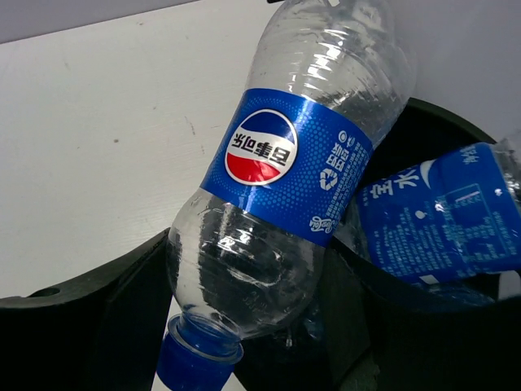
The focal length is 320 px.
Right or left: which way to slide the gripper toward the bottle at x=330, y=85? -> Right
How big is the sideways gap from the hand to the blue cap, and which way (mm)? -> Left 14 millimetres
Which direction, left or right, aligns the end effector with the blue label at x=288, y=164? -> Right
